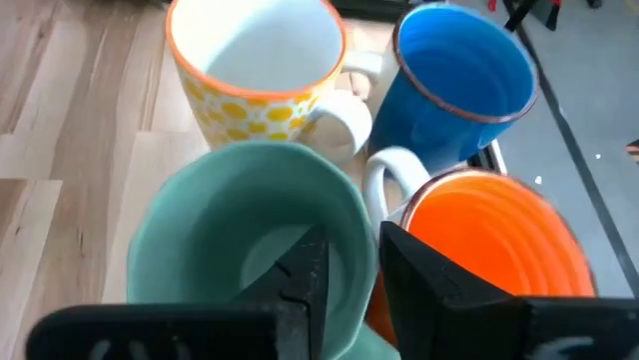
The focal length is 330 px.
- Sighting down the gripper, is the blue mug at (464,74) within 4.9 cm of that line?
- No.
- Say how far the tool tip is from the orange mug at (490,240). Round it.
- The fingertips are 9 cm from the orange mug at (490,240).
- What is the projected distance from the fingertips to the blue mug at (464,74) along the approach direction? Round it.
- Roughly 14 cm.
